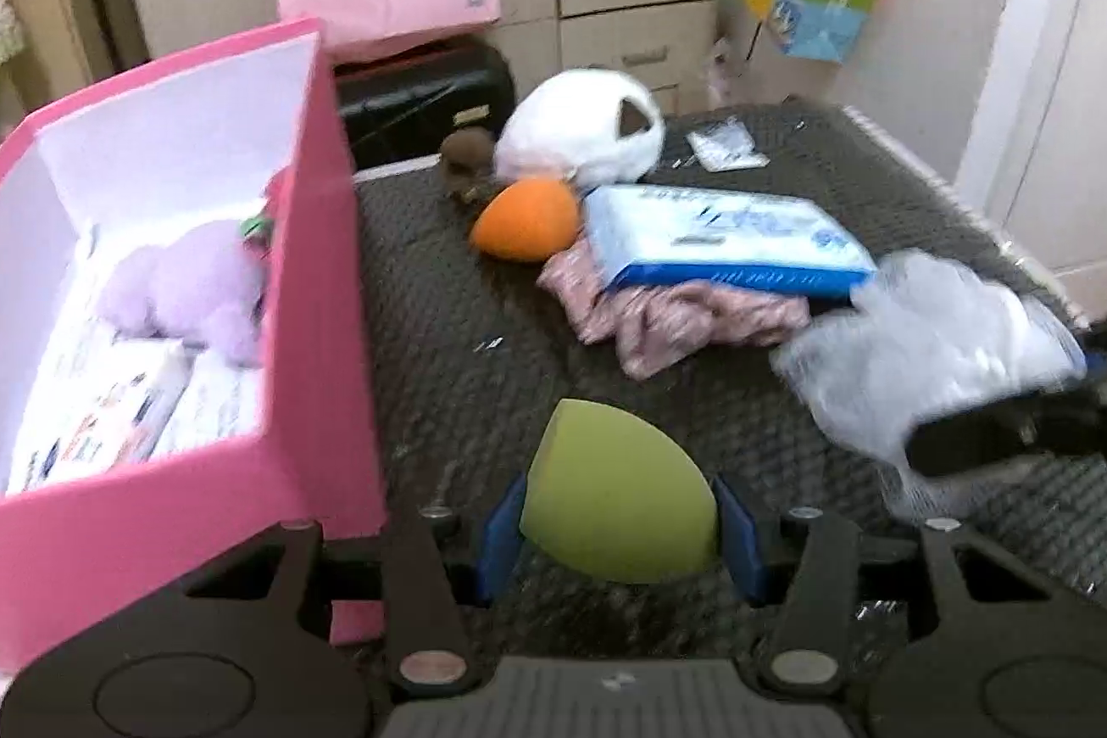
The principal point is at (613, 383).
Q: Assuming the axes x right, y forward, z up, what is the location of the small brown toy in m relative to the camera?
A: (-0.080, 0.326, 0.100)
Q: in camera coordinates (x right, y forward, z up), what is the position of the blue-and-white wipes pack? use m.
A: (0.047, 0.260, 0.044)
